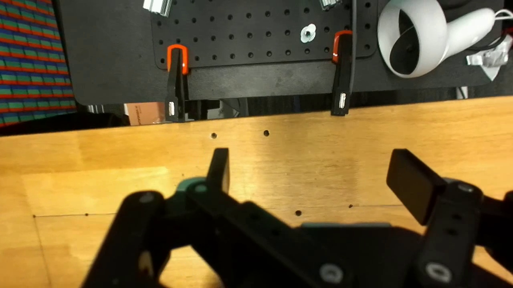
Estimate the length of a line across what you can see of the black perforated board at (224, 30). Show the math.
Physical size ≈ 30.6 cm
Edge pixels: (152, 35), (350, 24)
Size in pixels = sqrt((350 - 152)^2 + (35 - 24)^2) = 198 px
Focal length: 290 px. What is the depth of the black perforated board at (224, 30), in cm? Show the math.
Distance from the camera = focal length * physical size / size in pixels = 290 * 30.6 / 198 = 44.8 cm
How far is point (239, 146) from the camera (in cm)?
46.4
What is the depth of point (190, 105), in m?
0.49
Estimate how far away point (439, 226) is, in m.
0.09
